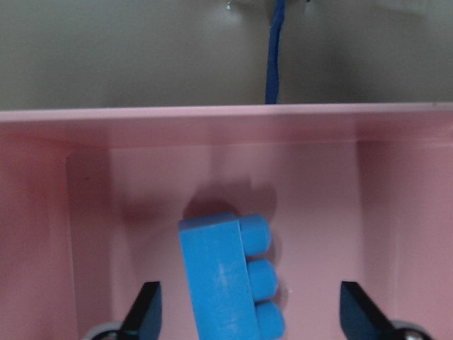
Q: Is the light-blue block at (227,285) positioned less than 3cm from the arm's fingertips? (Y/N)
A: N
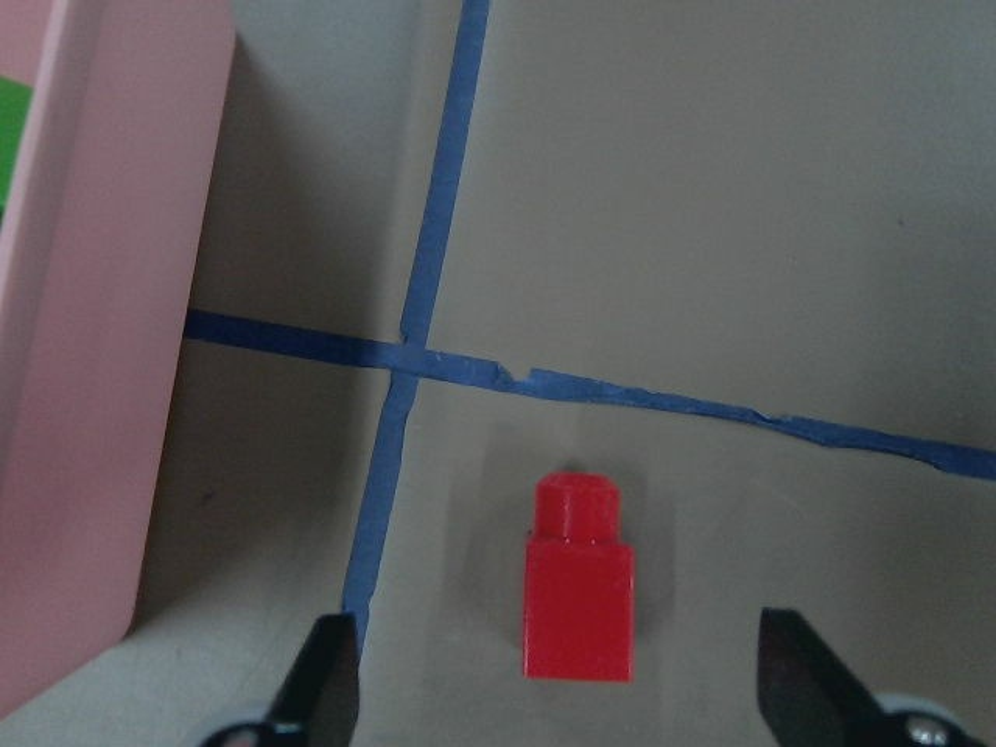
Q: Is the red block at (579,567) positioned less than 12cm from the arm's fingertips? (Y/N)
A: Y
